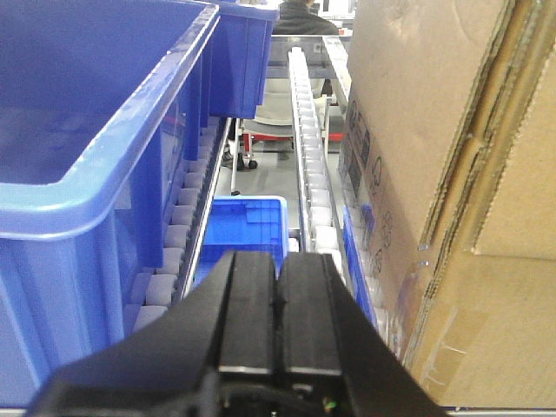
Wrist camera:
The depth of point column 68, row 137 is 53.3 centimetres.
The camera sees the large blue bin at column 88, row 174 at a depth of 16.8 centimetres.
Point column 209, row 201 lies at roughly 51.9 centimetres from the camera.
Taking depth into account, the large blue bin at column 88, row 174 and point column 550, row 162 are 18.5 centimetres apart.
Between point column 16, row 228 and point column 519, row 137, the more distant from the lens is point column 519, row 137.
